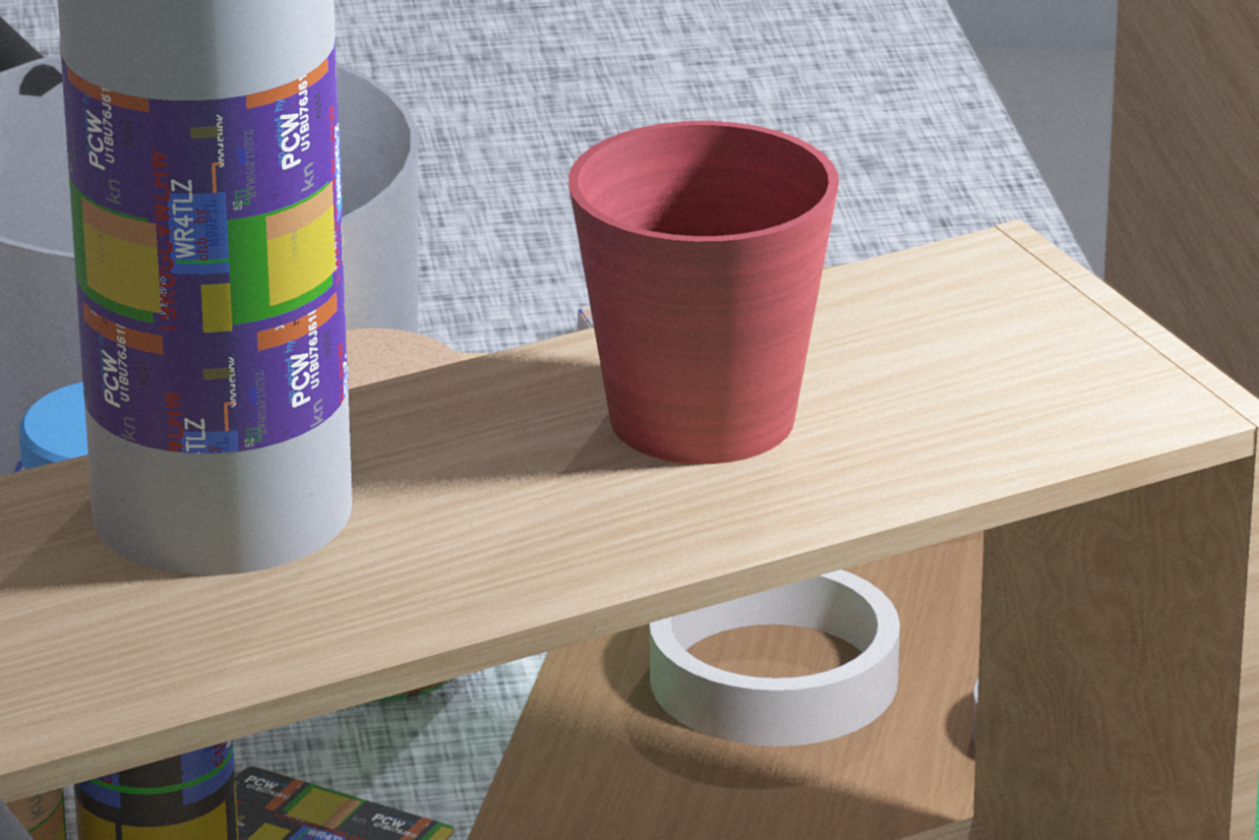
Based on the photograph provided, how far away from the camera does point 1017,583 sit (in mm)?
1614

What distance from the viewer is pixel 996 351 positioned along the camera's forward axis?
4.908 ft

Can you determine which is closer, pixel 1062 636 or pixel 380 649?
pixel 380 649

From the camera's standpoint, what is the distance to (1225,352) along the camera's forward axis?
8.398ft

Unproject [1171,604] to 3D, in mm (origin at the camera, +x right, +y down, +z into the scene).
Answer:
(171, 58, 1524)

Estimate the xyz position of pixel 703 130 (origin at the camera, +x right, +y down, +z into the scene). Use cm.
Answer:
(2.2, -8.7, 145.3)

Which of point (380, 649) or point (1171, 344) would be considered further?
point (1171, 344)

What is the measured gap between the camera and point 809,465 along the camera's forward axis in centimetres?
143.4

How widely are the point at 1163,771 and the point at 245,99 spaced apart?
1.375 ft

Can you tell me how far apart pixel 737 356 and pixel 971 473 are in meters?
0.080

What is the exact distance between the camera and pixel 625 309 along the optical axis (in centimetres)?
141.1

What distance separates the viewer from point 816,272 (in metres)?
1.418

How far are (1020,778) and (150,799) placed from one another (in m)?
0.299

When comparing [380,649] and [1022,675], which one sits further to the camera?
[1022,675]

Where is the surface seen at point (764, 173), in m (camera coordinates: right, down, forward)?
(0.041, -0.074, 1.452)

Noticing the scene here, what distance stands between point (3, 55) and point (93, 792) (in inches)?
19.66

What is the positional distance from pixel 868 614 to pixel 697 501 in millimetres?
375

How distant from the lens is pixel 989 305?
1523mm

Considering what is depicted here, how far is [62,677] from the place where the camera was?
133.3 cm

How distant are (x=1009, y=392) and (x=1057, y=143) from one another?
2604 millimetres

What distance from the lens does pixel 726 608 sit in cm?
180.3

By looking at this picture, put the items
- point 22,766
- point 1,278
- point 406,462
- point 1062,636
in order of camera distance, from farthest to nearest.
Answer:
point 1,278, point 1062,636, point 406,462, point 22,766

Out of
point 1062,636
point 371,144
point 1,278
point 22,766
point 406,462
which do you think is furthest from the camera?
point 371,144
